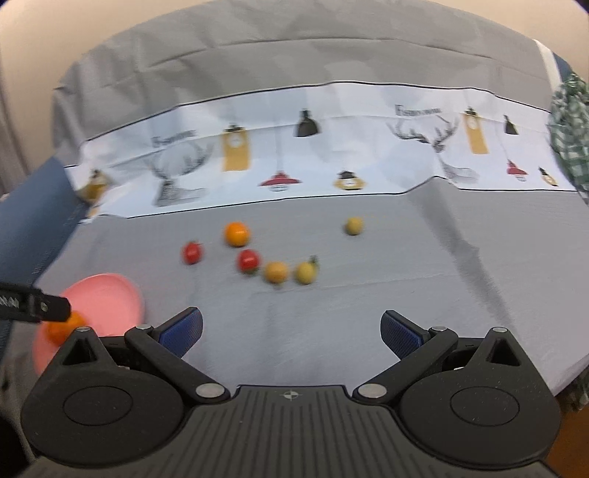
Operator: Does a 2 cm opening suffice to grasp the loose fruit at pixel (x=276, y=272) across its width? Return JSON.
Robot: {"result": false}
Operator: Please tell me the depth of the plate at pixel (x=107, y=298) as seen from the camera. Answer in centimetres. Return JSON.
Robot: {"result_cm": 33.5}
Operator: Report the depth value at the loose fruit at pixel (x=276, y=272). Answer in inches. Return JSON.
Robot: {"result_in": 13.7}
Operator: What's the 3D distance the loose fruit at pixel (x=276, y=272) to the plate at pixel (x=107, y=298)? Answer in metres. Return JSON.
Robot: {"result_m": 0.257}
